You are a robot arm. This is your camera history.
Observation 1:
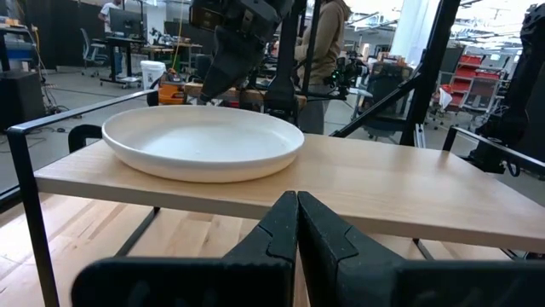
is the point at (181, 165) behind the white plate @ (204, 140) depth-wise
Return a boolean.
false
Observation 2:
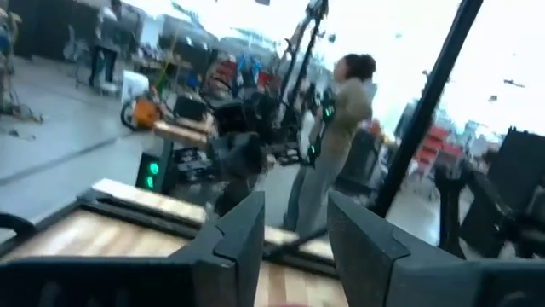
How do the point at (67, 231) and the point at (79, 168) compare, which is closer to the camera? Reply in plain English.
For the point at (67, 231) versus the point at (79, 168), closer to the camera is the point at (67, 231).
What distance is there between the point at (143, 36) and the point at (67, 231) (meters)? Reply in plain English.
The estimated distance from the point at (67, 231) to the point at (143, 36) is 5.44 m.
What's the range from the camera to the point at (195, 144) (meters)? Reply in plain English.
From the lens, the point at (195, 144) is about 1.78 m away.
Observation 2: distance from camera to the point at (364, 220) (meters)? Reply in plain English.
The point at (364, 220) appears at a camera distance of 0.08 m.
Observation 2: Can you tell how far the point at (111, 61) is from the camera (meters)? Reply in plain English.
The point at (111, 61) sits 5.23 m from the camera.
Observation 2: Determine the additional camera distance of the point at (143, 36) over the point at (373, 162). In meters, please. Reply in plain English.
Along the optical axis, the point at (143, 36) is offset behind the point at (373, 162) by 1.47 m.
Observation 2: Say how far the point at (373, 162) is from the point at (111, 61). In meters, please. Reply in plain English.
The estimated distance from the point at (111, 61) to the point at (373, 162) is 5.07 m.
